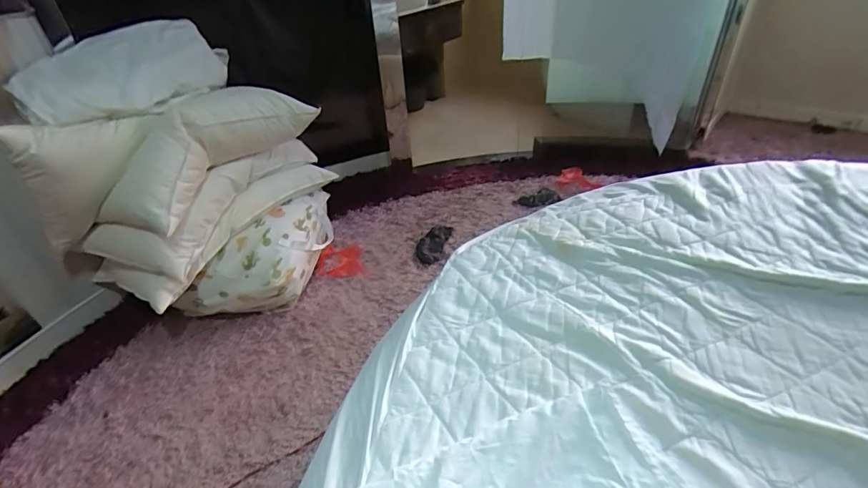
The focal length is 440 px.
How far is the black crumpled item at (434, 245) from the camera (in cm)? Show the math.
Edge pixels: (440, 225), (423, 265)
Actual size: about 17.5 cm
Size in the image = sqrt((440 - 423)^2 + (265 - 225)^2) = 43 px
Depth = focal length * actual size / size in the image = 440 * 17.5 / 43 = 179.1 cm
